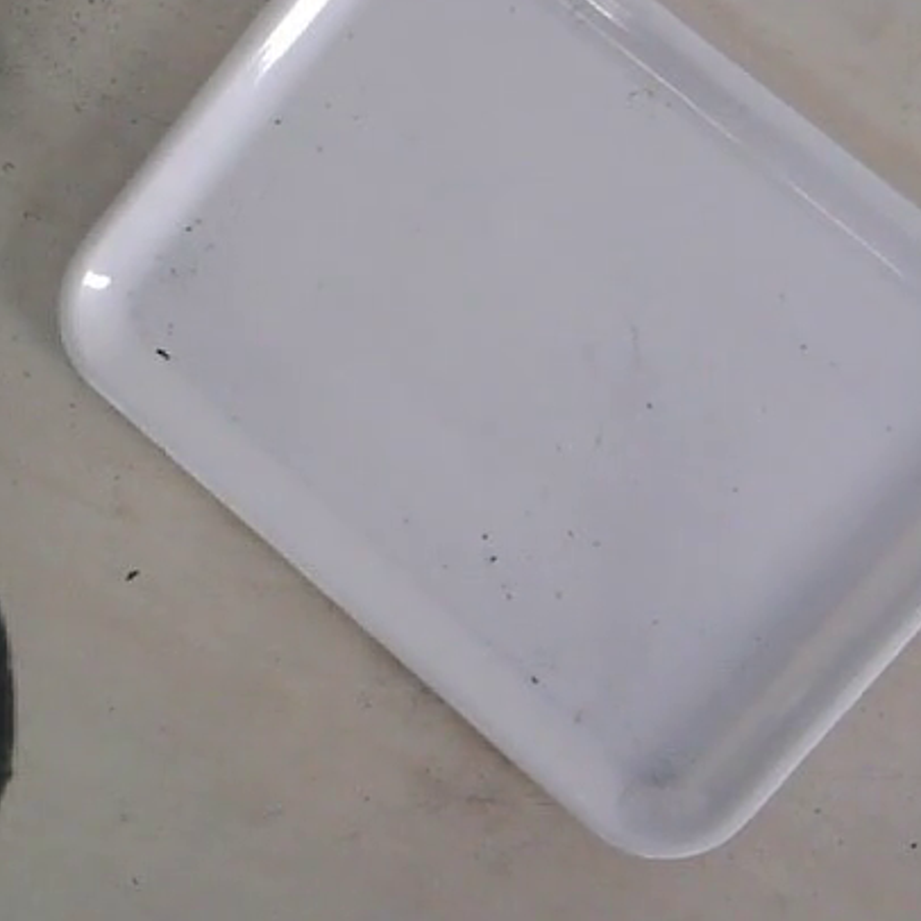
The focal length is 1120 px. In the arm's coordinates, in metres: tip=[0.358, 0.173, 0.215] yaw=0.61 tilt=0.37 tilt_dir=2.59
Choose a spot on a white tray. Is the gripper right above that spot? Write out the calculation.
White tray: pixel (606, 391)
Spot straight below the gripper: (593, 472)
Offset right in the image: about 0.004 m
Offset up in the image: about 0.024 m
Image right, in the arm's axes = (cos(yaw), sin(yaw)) = (cos(0.61), sin(0.61)) = (0.820, 0.573)
Image up, in the arm's axes = (-sin(yaw), cos(yaw)) = (-0.573, 0.820)
Move = offset right * image right + offset up * image up = 0.004 * (0.820, 0.573) + 0.024 * (-0.573, 0.820) = (-0.010, 0.022) m
Goal = tip + move = (0.358, 0.173) + (-0.010, 0.022) = (0.348, 0.195) m
Distance to move = sqrt((-0.010)^2 + 0.022^2) = 0.024 m
Lined up (within 0.02 m)? 0.024 >= 0.02, so no
